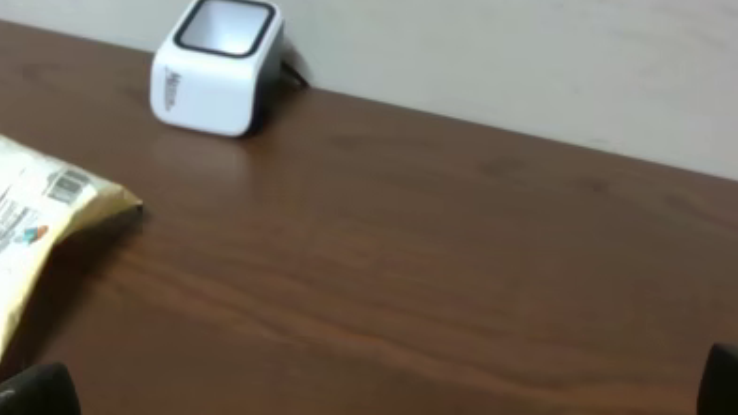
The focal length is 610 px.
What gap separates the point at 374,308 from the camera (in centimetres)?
36.7

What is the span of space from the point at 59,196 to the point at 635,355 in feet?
1.133

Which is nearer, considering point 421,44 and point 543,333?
point 543,333

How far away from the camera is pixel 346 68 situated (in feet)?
2.032

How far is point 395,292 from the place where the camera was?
1.250 feet

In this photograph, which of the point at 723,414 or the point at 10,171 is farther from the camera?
the point at 10,171

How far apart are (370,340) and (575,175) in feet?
0.981

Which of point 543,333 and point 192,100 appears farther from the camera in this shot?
point 192,100

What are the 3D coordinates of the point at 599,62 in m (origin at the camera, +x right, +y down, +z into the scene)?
(0.216, -0.135, 0.562)

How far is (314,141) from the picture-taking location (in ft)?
1.757

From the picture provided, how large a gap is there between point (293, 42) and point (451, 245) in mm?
300

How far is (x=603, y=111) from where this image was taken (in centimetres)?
58.4

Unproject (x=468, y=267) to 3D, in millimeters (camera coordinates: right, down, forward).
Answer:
(68, 41, 414)

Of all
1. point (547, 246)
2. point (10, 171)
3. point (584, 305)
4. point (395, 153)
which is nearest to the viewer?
point (10, 171)

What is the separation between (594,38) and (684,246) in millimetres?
206

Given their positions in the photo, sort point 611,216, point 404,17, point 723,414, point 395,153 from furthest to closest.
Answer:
point 404,17
point 395,153
point 611,216
point 723,414

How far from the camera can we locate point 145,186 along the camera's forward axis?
44.1 cm

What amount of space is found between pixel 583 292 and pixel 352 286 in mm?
156

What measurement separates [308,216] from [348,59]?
237 mm

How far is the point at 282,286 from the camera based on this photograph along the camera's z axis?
372 mm

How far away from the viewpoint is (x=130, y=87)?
22.66 inches

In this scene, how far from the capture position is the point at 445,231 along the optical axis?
44.6cm

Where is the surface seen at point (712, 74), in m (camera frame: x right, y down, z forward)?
(0.314, -0.122, 0.545)
